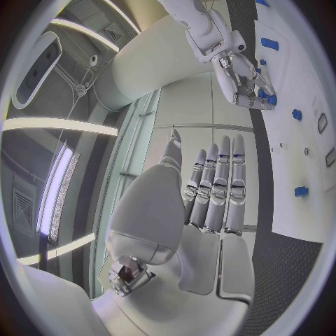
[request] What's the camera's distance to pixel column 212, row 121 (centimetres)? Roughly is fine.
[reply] 106 centimetres
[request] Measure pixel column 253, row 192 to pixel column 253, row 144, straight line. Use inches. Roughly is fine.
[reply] 18 inches
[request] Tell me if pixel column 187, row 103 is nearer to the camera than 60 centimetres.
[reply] No
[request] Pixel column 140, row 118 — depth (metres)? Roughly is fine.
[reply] 2.02 metres
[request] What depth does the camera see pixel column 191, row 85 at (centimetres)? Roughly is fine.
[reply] 130 centimetres
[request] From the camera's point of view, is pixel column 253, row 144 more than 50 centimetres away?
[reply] Yes
